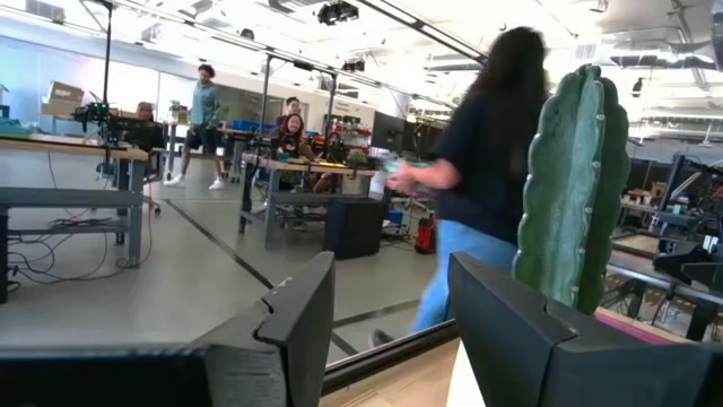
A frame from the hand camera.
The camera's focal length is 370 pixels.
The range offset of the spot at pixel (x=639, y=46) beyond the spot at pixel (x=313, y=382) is 12 feet.
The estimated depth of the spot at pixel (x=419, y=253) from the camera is 14 feet.
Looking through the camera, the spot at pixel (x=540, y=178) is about 1 foot away.
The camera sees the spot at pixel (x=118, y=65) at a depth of 14 feet.
